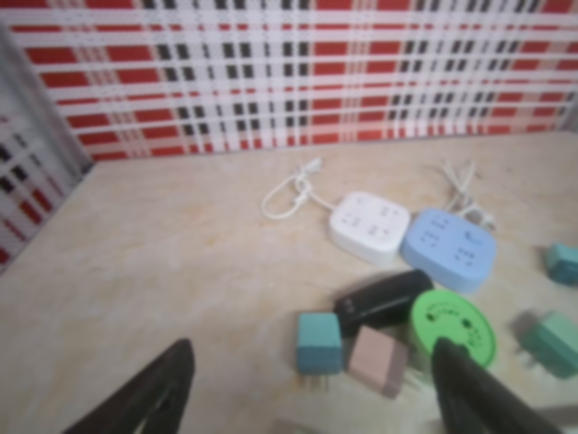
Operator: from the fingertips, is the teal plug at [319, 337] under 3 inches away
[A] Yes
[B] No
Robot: B
